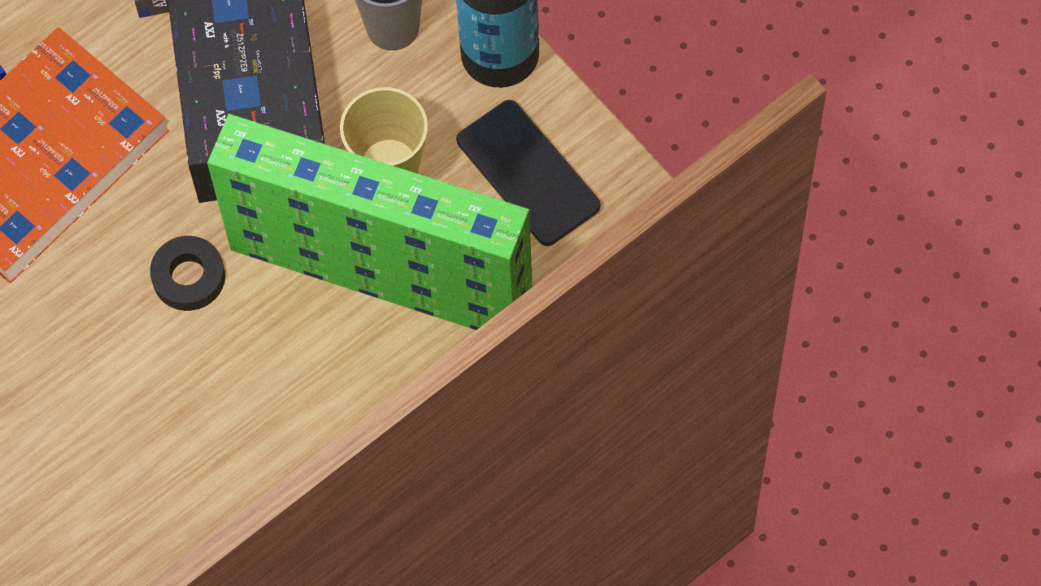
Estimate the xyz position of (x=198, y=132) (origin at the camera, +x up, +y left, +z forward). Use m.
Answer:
(0.148, 0.297, 2.827)

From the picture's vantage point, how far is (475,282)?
2728 mm

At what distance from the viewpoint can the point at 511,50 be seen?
2.867 m

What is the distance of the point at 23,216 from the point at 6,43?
0.661 feet

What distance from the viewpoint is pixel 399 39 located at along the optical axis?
115.23 inches

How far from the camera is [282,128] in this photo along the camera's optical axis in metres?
2.827

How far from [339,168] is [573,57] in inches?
43.51

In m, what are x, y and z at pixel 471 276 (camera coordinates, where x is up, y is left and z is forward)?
(0.015, 0.044, 2.719)

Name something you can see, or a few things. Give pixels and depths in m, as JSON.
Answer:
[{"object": "cup", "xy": [385, 128], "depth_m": 2.893}]

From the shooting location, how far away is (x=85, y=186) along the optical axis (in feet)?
9.411

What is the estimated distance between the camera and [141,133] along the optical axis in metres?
2.888

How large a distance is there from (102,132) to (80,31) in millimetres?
131

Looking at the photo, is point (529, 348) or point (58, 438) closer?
point (529, 348)

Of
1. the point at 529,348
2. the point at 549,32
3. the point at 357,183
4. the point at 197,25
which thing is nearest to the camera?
the point at 529,348

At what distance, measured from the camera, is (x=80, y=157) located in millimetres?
2880

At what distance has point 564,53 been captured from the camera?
12.326ft

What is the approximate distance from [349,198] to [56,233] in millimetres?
351

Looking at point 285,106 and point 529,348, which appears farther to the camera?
point 285,106
